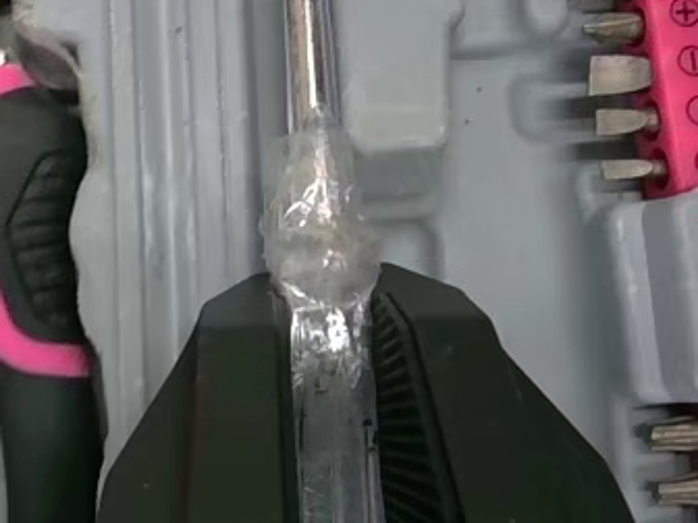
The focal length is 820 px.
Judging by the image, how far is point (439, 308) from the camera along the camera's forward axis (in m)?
0.086

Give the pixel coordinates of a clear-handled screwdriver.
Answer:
(304,81)

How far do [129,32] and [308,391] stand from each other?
0.058 meters

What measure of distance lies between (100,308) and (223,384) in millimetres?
40

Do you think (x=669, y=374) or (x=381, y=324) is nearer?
(x=381, y=324)

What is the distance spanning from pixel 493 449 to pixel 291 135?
51 mm

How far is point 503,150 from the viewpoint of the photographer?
123mm

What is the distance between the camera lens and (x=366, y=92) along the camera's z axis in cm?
11.5

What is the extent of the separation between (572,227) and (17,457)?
0.277 ft

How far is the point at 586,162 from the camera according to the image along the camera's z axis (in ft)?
0.412

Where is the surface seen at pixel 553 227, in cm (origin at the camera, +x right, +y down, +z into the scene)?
(3.0, -0.5, 12.3)

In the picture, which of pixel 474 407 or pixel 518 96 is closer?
pixel 474 407

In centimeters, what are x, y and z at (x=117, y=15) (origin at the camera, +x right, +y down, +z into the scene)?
(-3.3, -3.5, 11.3)

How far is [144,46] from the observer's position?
0.111 meters

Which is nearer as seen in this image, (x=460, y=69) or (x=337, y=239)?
(x=337, y=239)

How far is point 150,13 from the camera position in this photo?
0.367 feet

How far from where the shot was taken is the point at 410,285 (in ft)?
0.310

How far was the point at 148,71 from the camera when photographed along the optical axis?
111 mm
